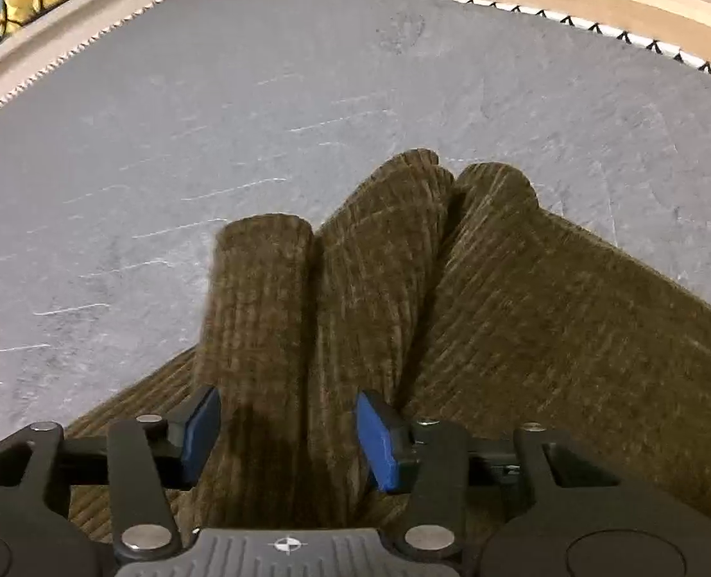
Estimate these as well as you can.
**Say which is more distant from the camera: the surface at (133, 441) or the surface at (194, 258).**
Farther: the surface at (194, 258)

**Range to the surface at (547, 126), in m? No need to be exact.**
Maybe 0.30 m.

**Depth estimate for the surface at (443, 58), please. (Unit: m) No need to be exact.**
Maybe 0.40 m.

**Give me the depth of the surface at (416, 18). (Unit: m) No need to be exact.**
0.49 m, roughly.

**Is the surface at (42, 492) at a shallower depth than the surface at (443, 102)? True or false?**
True.

